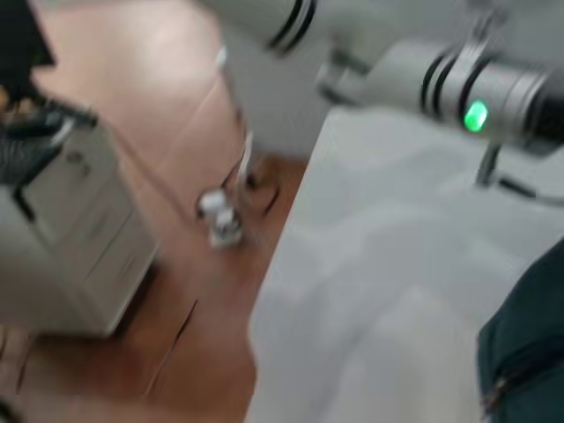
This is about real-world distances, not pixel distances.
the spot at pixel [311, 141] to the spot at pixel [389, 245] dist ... 1.39 m
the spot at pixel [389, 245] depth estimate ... 0.51 m
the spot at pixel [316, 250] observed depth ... 0.52 m
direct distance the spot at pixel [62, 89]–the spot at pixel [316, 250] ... 2.77 m
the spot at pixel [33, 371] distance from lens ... 1.41 m
